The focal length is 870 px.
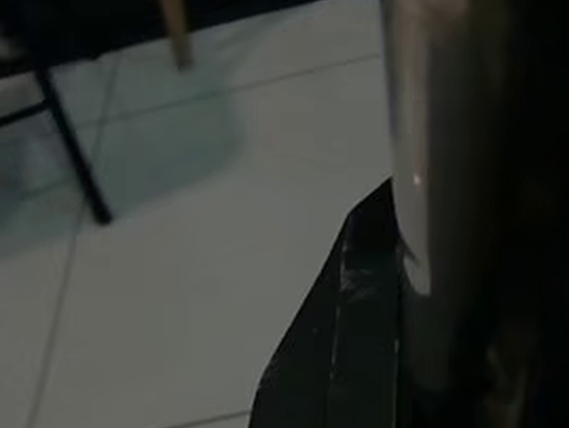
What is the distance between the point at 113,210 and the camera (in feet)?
4.037

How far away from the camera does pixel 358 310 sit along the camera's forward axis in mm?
73

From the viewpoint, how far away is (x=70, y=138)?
3.864ft

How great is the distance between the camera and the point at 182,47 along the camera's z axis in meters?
1.387
